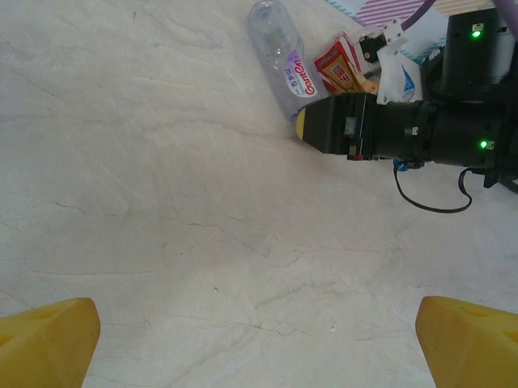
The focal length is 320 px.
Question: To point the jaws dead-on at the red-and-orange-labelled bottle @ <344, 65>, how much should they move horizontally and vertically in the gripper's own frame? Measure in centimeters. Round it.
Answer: 12 right, then 4 up

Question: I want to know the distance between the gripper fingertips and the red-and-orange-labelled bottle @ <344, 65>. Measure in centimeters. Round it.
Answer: 41

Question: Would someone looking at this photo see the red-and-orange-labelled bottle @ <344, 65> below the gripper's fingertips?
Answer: no

